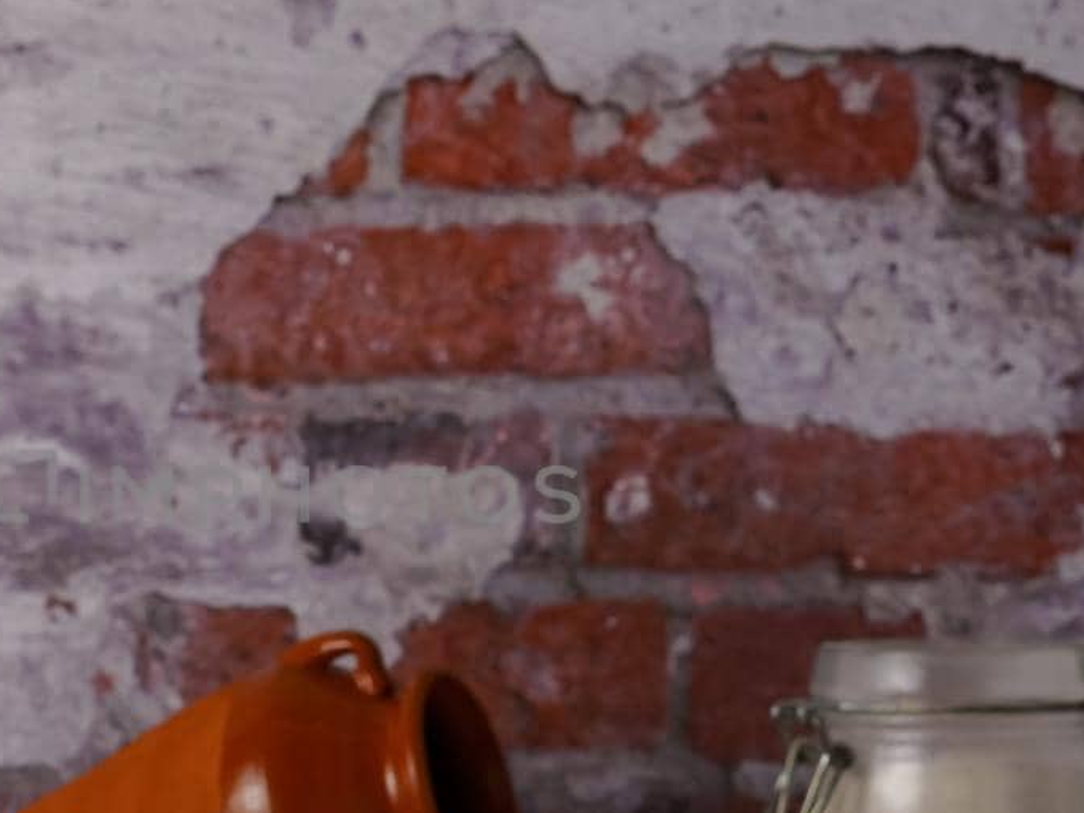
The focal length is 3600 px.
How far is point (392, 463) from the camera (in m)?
1.251
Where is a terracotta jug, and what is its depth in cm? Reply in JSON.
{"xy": [279, 809], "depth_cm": 108.0}
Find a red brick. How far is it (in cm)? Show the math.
Position in the image: (718, 152)
Edge pixels: (402, 142), (917, 126)
Size in the image = sqrt((917 - 402)^2 + (142 - 126)^2) = 515 px
Actual size ≈ 18.0 cm
Distance from the camera = focal length * actual size / size in the image = 3600 * 18.0 / 515 = 125.8 cm
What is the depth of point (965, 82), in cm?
125.6
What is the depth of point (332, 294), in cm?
125.2
